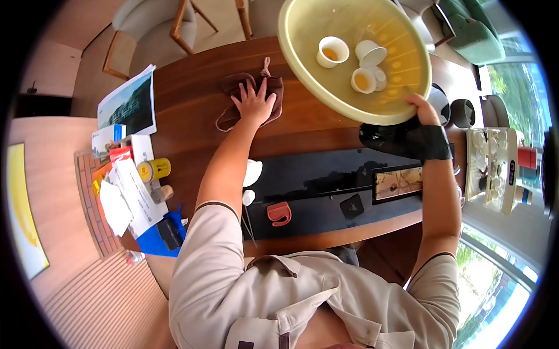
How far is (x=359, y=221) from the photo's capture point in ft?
1.801

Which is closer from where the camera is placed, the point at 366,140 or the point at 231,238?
the point at 231,238

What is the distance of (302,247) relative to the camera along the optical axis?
1.897 ft

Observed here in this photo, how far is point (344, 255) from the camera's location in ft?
2.065

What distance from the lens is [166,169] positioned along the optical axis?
0.513m

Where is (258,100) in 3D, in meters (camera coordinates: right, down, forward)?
(-0.068, -0.202, 0.473)

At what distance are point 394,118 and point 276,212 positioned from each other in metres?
0.402

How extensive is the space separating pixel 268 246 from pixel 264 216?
4.38 inches

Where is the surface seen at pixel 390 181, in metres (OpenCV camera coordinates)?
(0.362, 0.029, 0.525)

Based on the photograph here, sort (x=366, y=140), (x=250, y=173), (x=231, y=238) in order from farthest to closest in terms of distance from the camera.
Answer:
(x=250, y=173) > (x=366, y=140) > (x=231, y=238)

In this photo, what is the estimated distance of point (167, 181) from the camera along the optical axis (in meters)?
0.558

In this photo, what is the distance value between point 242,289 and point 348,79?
17.93 inches

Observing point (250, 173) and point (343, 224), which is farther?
point (343, 224)

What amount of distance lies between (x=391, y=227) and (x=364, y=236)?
0.136m

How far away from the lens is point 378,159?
1.694ft

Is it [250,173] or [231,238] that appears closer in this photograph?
[231,238]

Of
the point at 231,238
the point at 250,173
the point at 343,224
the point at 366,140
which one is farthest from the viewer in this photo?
the point at 343,224

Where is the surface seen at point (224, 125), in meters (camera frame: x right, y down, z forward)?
(-0.178, -0.143, 0.516)

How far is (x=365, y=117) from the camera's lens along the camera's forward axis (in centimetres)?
27.0

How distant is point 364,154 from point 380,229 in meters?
0.329

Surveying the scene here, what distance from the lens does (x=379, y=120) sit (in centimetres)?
27.3

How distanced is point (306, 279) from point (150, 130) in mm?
673

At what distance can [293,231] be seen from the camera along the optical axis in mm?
561
